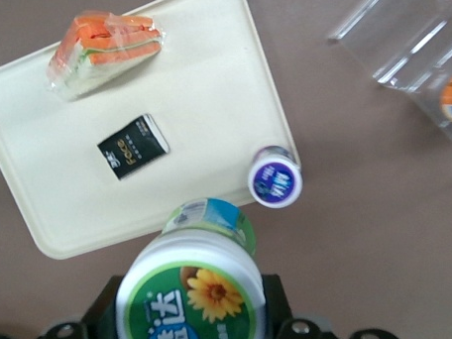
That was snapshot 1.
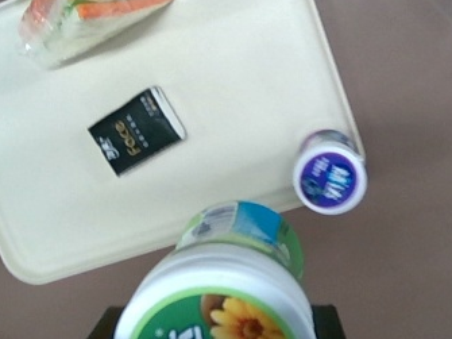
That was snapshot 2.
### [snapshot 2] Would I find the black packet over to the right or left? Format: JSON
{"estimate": "left"}

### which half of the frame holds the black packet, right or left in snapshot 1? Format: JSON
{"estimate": "left"}

